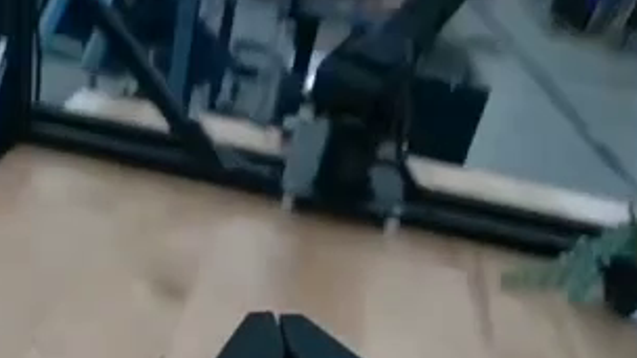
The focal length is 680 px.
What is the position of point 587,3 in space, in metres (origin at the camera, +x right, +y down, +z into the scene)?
(1.494, -0.985, 4.336)

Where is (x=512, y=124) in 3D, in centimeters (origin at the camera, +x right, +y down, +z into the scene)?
(82.1, -22.7, 321.7)

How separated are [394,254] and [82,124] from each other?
35.1 centimetres

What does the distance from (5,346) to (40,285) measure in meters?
0.073

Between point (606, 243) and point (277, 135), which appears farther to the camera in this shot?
point (277, 135)

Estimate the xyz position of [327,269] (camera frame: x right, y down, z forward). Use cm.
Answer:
(0.6, 8.0, 61.1)

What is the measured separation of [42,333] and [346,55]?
1.193 ft

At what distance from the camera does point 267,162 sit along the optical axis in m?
0.715

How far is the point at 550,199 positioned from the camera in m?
0.793

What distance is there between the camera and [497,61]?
13.227ft

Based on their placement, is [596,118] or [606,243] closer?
[606,243]

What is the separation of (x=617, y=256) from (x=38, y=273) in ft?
1.566

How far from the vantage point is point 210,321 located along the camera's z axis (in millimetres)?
507

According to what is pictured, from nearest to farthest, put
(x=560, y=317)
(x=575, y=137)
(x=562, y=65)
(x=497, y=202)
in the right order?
(x=560, y=317)
(x=497, y=202)
(x=575, y=137)
(x=562, y=65)

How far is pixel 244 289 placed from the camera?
1.820ft

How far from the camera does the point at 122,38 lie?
0.633 meters

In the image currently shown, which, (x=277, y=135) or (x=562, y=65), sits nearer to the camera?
(x=277, y=135)

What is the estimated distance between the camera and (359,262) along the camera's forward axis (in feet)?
2.081

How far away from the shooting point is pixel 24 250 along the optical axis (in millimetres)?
531

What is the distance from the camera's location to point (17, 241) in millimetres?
538

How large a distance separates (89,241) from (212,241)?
0.362ft

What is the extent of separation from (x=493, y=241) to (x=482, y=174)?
0.506ft

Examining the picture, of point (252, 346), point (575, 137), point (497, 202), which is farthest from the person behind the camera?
point (575, 137)
